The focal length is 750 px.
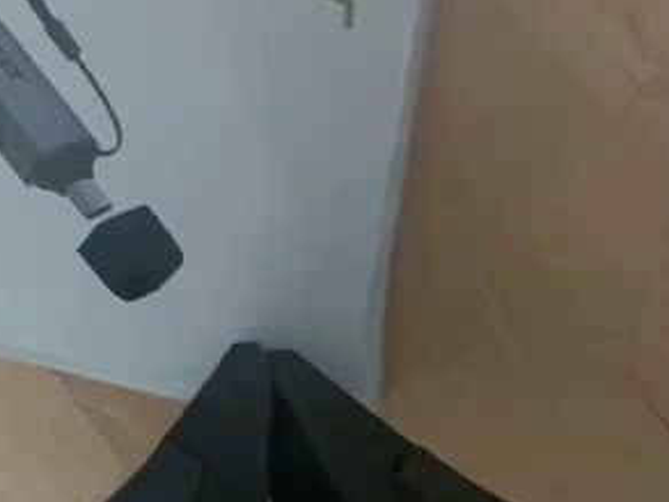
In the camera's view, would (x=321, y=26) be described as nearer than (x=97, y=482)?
Yes

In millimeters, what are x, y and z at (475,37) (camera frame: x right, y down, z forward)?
(17, -27, 99)

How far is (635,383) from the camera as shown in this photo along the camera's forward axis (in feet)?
0.337

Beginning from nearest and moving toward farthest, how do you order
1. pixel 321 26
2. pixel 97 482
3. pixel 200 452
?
1. pixel 200 452
2. pixel 321 26
3. pixel 97 482

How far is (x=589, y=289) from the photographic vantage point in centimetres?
10.2

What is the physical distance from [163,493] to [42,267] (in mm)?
56

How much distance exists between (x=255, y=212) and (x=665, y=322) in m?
0.054

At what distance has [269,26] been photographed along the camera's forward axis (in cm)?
9.4

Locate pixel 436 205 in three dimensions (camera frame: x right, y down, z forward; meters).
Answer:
(0.013, -0.006, 0.102)

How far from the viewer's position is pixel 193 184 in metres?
0.099

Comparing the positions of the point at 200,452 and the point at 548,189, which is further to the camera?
the point at 548,189

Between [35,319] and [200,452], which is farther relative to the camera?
[35,319]

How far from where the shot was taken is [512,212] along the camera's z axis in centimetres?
10.2

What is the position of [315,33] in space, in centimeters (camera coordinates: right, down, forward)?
(-0.3, -2.7, 9.4)

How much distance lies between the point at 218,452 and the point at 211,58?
0.170ft

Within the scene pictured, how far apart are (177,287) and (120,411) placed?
25 mm

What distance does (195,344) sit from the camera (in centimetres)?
10.5

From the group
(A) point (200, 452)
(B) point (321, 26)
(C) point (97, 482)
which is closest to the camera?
(A) point (200, 452)

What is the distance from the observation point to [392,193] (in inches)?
3.88

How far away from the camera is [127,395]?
11.0cm

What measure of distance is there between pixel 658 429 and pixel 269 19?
7.3cm

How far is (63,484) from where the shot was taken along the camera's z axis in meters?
0.116
